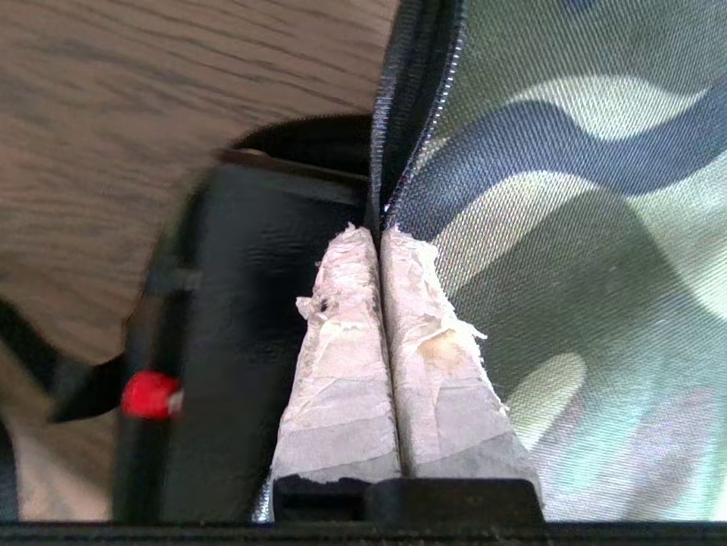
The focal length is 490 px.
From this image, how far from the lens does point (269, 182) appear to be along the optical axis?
132mm

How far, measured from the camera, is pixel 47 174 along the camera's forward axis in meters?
0.285

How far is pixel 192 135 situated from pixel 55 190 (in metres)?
0.092

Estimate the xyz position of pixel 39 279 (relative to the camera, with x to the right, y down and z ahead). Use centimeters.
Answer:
(-20.3, 0.4, 29.3)

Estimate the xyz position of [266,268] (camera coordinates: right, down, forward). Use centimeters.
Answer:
(-2.7, -0.1, 13.6)

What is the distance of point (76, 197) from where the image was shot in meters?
0.287

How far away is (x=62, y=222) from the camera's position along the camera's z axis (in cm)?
28.9

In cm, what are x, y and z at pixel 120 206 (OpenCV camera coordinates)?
(-14.8, -4.0, 28.9)

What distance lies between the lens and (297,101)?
284 millimetres

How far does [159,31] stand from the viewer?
0.905 feet

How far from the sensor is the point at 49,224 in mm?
289

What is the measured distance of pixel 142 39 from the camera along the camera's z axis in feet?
0.906

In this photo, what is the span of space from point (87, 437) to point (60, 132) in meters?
0.193

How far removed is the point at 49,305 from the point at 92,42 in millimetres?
161

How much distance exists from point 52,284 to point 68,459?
117 mm

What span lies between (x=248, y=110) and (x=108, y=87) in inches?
3.29

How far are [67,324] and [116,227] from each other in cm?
7.0

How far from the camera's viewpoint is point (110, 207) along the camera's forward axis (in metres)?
0.289
